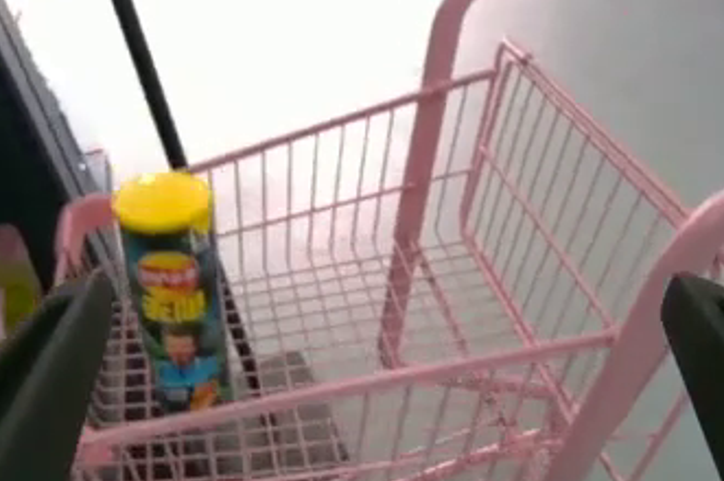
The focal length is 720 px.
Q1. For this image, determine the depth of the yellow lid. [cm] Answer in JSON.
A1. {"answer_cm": 50}

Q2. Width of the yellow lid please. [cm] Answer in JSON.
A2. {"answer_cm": 7}

